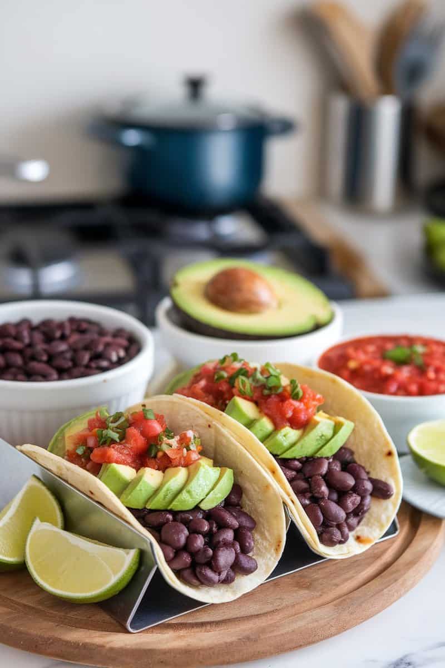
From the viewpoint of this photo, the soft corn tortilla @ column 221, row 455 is 75 cm away.
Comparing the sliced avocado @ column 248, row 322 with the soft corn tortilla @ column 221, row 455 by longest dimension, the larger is the soft corn tortilla.
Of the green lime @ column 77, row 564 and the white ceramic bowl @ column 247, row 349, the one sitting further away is the white ceramic bowl.
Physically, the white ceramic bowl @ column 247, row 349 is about 11 cm in length.
